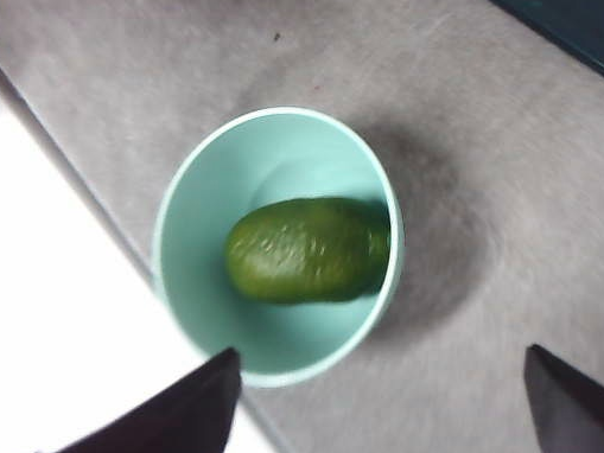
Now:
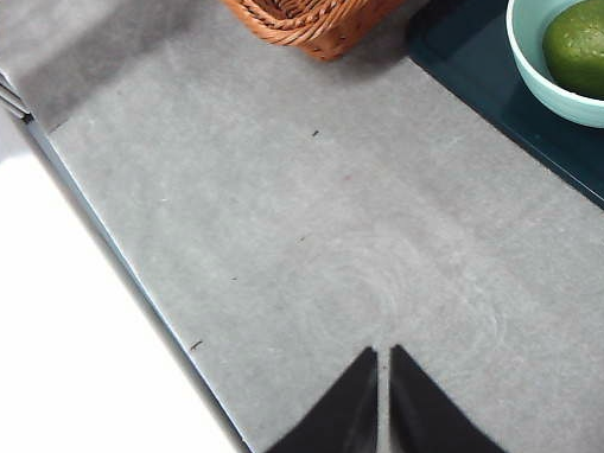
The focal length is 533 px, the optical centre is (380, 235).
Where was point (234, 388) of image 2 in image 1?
hidden
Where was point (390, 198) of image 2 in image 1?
[367, 107]
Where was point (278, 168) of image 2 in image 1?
[241, 87]
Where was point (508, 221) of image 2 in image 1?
[505, 119]
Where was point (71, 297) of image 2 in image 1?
[62, 251]
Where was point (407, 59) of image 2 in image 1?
out of view
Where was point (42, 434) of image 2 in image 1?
[58, 389]
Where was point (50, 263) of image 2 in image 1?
[37, 219]
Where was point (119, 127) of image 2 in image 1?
[76, 61]
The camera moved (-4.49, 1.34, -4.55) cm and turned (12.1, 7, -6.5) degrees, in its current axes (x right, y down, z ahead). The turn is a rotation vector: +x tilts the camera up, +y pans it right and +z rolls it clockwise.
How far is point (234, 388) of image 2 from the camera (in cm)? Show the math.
Match in image 1: hidden, so can't triangulate
Depth by eye: about 31.5 cm
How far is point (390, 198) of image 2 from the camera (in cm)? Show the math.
Match in image 1: (367, 107)
Lens distortion: small
Without the rotation = (367, 107) rotated by (-12.1, -7, 6.5) degrees = (311, 217)
Shift in x = 311 - 390 = -79 px
Pixels from centre = 311 - 380 = -69 px
Depth = (focal length * move right - pixels from centre * move ahead) / shift = (533 * (-4.49) - (-69) * (-4.55)) / (-79) = (-2393.17 - 313.95) / (-79) = -2707.12 / (-79) = 34.3 cm
